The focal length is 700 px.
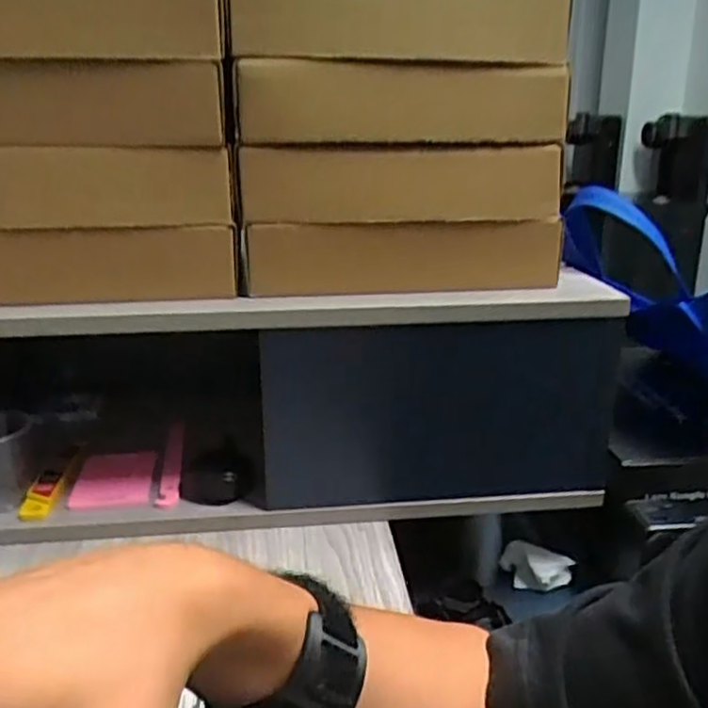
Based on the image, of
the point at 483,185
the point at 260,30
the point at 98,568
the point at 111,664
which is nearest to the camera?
the point at 111,664

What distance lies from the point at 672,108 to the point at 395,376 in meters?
1.988

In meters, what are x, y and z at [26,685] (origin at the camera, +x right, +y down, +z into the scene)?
(-0.083, 0.084, 0.177)

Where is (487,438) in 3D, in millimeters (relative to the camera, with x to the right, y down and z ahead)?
(120, 76, 626)

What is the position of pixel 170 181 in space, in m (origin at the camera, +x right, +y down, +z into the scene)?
(-0.146, -0.138, 0.558)

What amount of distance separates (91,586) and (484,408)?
45.0 centimetres

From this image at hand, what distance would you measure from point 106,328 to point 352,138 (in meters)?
0.241

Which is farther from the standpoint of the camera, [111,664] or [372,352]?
[372,352]

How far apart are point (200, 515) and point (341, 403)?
0.519 feet

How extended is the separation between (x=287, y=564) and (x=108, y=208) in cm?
33.4

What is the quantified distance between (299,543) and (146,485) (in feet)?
0.490

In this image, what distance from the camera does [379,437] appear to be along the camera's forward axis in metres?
0.620

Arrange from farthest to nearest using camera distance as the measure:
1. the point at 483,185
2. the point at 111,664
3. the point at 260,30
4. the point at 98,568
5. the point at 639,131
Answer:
the point at 639,131
the point at 483,185
the point at 260,30
the point at 98,568
the point at 111,664

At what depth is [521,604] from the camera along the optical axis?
0.683m

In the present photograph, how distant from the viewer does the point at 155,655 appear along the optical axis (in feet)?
0.668

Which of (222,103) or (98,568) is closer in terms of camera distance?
(98,568)

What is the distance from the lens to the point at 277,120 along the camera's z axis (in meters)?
0.524

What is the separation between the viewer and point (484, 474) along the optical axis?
0.631 meters

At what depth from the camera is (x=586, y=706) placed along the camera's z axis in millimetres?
291

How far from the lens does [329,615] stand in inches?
10.68

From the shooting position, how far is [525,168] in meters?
0.571

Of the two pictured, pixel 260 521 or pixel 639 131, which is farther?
pixel 639 131

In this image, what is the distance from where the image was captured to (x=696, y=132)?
84.66 inches
